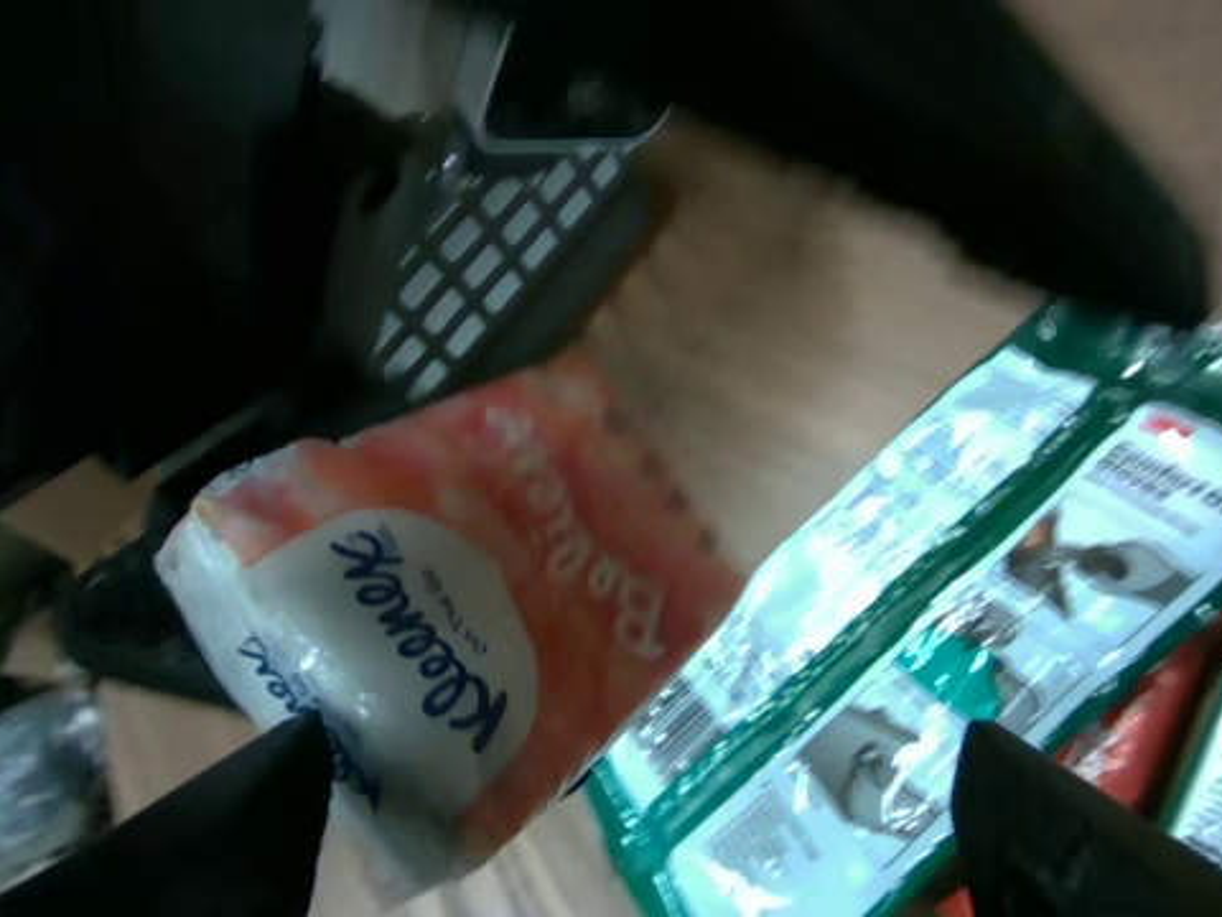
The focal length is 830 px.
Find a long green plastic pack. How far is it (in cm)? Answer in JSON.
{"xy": [1116, 475], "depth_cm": 28.1}
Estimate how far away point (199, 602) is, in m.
0.092
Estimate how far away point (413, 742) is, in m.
0.091
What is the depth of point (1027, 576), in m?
0.279
